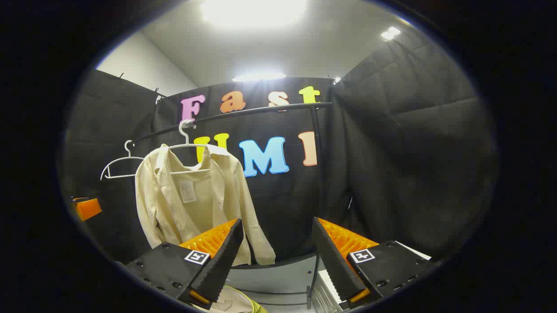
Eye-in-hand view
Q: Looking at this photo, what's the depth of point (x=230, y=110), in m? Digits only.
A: 1.073
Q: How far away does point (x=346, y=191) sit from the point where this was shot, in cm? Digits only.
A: 110.7
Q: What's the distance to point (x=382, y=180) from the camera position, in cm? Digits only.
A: 72.4
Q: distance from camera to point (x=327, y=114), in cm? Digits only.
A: 115.2
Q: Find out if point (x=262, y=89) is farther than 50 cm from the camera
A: yes
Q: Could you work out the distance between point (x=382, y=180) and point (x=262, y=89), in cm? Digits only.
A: 122.4
